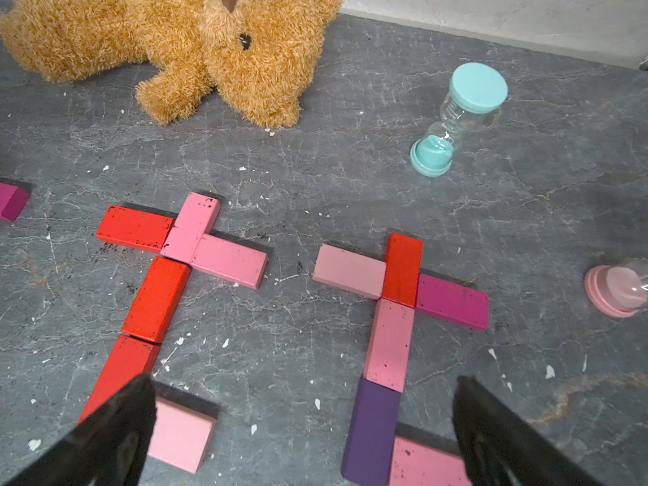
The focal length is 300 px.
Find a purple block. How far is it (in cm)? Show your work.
Location: (371, 427)
Endpoints: (349, 429), (394, 437)
Span in the image = √((394 - 349)² + (437 - 429)²) = 46 px
Physical span ≈ 3.3 cm
Depth = focal length × physical span / span in the image = 300 × 3.3 / 46 = 21.5 cm
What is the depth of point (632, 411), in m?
0.24
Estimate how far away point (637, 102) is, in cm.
37.5
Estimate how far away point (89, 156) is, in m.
0.31
